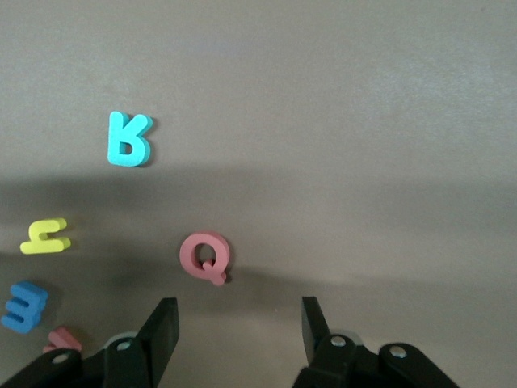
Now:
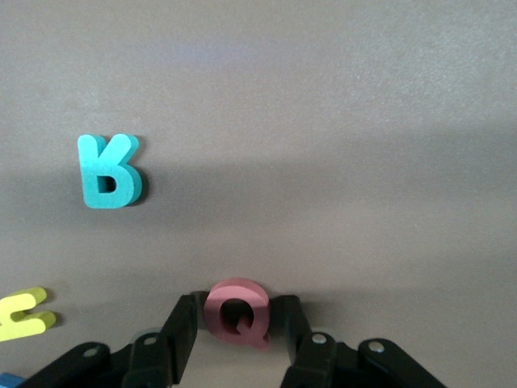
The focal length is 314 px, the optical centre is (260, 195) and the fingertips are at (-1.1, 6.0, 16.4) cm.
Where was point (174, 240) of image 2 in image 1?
[167, 197]
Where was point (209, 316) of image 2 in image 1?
[183, 254]
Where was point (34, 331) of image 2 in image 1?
[54, 250]
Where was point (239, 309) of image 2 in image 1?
[206, 251]
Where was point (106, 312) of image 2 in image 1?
[109, 244]
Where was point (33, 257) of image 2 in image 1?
[62, 195]
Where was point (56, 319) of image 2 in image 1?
[71, 244]
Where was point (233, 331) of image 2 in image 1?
[199, 267]
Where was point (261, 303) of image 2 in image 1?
[223, 250]
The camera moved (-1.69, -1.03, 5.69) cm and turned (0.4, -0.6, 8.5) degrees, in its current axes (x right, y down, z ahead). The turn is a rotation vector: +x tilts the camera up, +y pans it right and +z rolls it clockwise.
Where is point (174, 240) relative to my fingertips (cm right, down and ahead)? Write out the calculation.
Same point in image 1: (167, 197)
Lens distortion: small
With the camera's turn undone = (167, 197) rotated by (-0.4, 0.6, -8.5) degrees = (172, 213)
Shift in y = 213 - 240 = -27 px
Pixels from centre = 213 - 195 = 18 px
Depth = (focal length · move down - pixels from centre · move ahead) / shift = (314 · (-1.03) - 18 · 5.69) / (-27) = (-323.42 - 102.42) / (-27) = -425.84 / (-27) = 15.8 cm
Right of the camera = (x - centre x) · depth / focal length = (174 - 260) · 15.8 / 314 = -4.3 cm
Down from the camera = (y - centre y) · depth / focal length = (240 - 195) · 15.8 / 314 = 2.3 cm
Offset = (right, down, depth) - fingertips = (-4.3, 2.3, 15.8) - (-1.1, 6.0, 16.4) = (-3.2, -3.7, -0.6) cm
Between the fingers? no
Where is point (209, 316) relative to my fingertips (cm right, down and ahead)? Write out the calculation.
Same point in image 1: (183, 254)
Lens distortion: small
With the camera's turn undone = (183, 254) rotated by (-0.4, 0.6, -8.5) degrees = (196, 267)
Shift in y = 267 - 316 = -49 px
Pixels from centre = 267 - 195 = 72 px
Depth = (focal length · move down - pixels from centre · move ahead) / shift = (314 · (-1.03) - 72 · 5.69) / (-49) = (-323.42 - 409.68) / (-49) = -733.1 / (-49) = 15.0 cm
Right of the camera = (x - centre x) · depth / focal length = (209 - 260) · 15.0 / 314 = -2.4 cm
Down from the camera = (y - centre y) · depth / focal length = (316 - 195) · 15.0 / 314 = 5.8 cm
Offset = (right, down, depth) - fingertips = (-2.4, 5.8, 15.0) - (-1.1, 6.0, 16.4) = (-1.3, -0.2, -1.4) cm
Between the fingers? yes
